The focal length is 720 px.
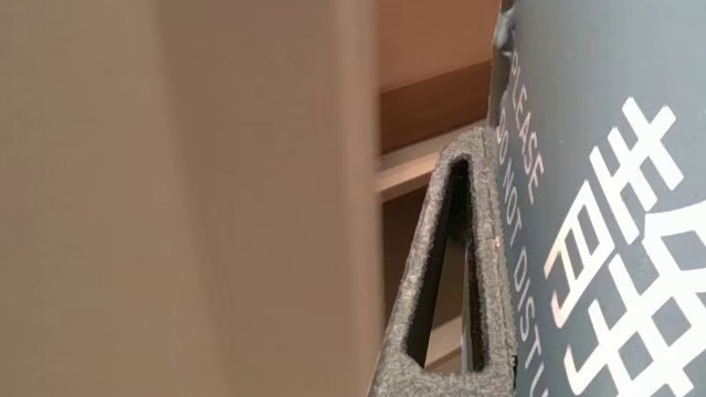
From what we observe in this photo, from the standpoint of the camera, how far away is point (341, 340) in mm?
555

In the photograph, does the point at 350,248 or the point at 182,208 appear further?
the point at 350,248

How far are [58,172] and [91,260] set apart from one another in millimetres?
60

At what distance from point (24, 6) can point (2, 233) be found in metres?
0.120

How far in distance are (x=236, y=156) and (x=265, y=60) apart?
0.060 metres

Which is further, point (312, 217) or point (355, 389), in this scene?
point (355, 389)

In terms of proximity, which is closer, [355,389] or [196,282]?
[196,282]

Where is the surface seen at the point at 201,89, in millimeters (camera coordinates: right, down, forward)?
(-79, -58, 395)

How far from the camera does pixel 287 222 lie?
1.537 ft

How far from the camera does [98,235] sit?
414 millimetres

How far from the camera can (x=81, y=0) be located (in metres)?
0.345

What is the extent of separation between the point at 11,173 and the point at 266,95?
0.133 m

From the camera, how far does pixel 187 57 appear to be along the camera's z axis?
383 mm

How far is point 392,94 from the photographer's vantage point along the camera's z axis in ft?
2.614

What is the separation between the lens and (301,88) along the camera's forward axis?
16.64 inches

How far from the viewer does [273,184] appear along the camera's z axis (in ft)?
1.473

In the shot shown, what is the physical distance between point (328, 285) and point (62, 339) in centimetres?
17.0

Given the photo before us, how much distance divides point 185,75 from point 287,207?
0.114 m

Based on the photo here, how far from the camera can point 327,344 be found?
0.548 metres

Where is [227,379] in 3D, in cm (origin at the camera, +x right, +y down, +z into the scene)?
(-8.6, 12.7, 51.8)

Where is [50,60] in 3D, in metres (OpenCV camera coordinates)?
(-0.140, -0.065, 0.354)
